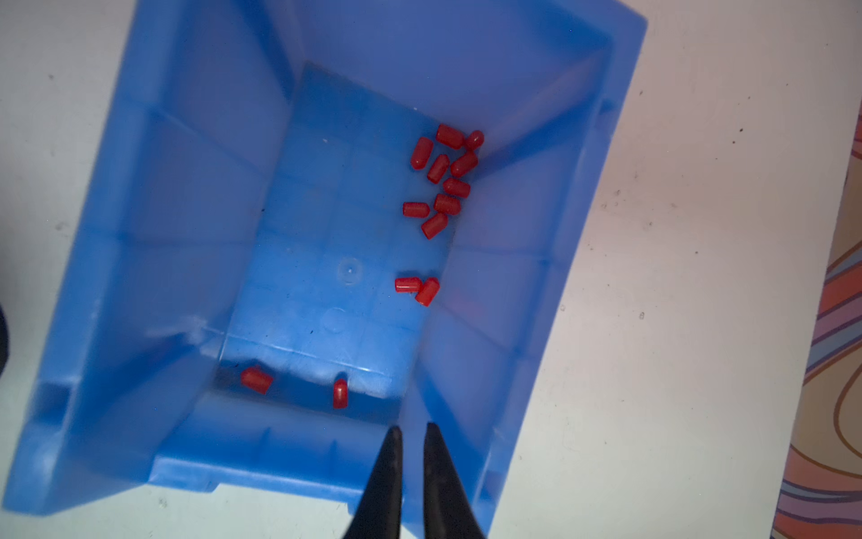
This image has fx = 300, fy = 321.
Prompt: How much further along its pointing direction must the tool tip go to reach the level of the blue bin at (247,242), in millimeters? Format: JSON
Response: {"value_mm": 108}

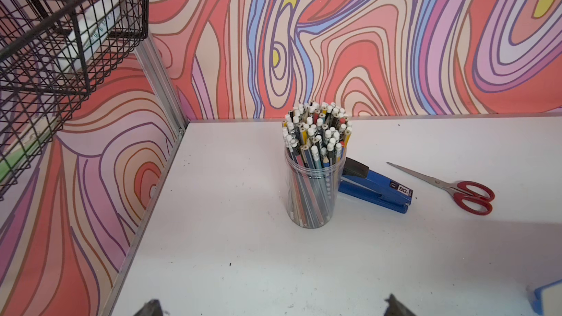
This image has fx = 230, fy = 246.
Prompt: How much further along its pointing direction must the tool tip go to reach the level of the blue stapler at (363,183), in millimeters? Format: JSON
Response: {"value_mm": 299}

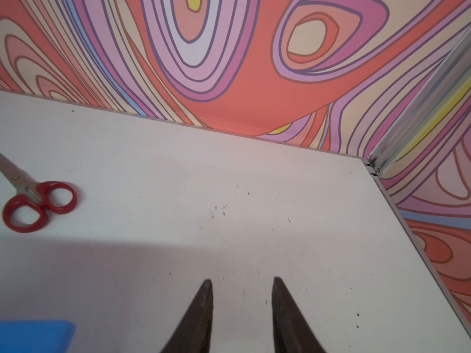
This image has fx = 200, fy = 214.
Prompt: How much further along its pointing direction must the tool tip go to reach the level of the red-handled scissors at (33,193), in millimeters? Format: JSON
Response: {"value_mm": 145}

